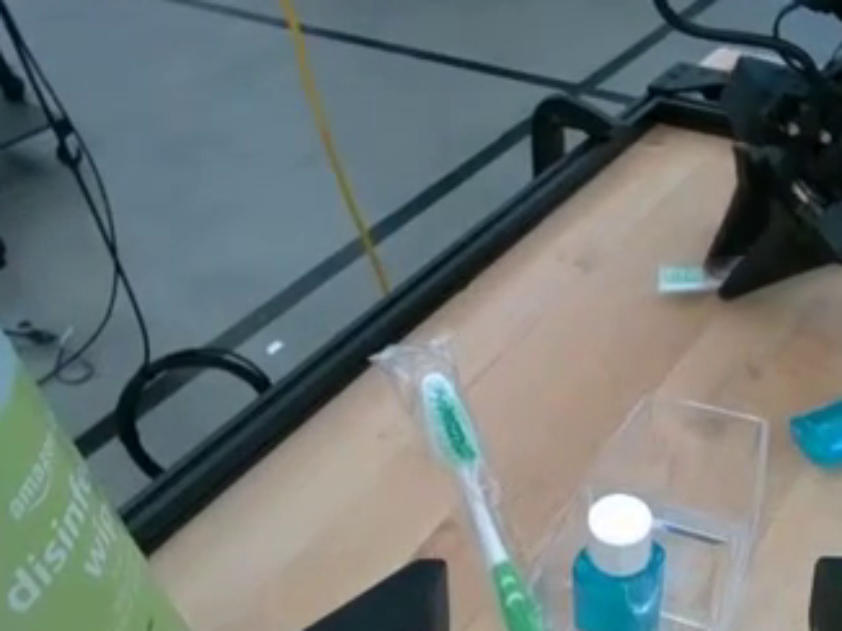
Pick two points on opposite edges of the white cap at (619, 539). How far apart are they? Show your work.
Actual span ≈ 3.0 cm
Opposite edges: (619, 495), (619, 575)
Span in pixels = 575 − 495 = 80 px
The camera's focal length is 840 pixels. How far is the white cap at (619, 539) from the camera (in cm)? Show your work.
Distance = focal length × actual span ÷ span in pixels = 840 × 3.0 ÷ 80 = 31.5 cm
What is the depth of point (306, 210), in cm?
234.0
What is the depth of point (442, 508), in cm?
42.5
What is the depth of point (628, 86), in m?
2.81
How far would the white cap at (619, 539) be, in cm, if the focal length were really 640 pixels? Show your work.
Distance = focal length × actual span ÷ span in pixels = 640 × 3.0 ÷ 80 = 24.0 cm
